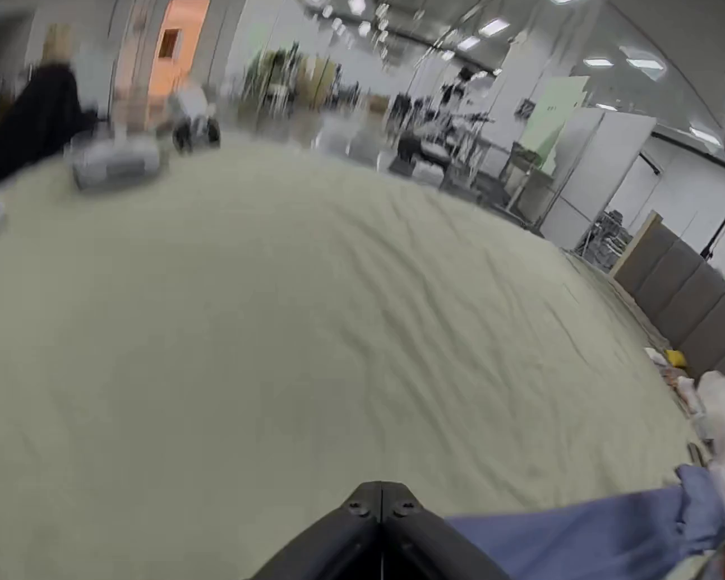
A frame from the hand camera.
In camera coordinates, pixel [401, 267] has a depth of 486mm.
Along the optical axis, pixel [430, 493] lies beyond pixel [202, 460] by 29mm.
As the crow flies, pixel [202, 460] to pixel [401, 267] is 382mm.
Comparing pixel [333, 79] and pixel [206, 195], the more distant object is pixel [333, 79].
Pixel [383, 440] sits 235mm from the camera.
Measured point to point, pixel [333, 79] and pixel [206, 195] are 6475mm apart.
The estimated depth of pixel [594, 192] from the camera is 2468mm.
